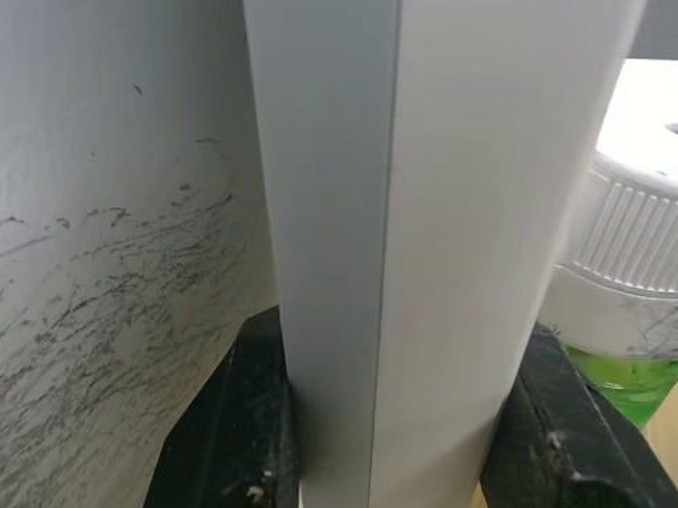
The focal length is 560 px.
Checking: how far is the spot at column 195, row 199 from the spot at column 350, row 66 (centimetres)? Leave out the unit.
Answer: 4.4
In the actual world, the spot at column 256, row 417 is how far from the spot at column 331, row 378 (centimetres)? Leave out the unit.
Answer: 1.0
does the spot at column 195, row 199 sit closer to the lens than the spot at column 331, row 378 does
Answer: No
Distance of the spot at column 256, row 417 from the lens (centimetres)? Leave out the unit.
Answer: 6.2
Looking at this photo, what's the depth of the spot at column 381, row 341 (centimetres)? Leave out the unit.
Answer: 6.1
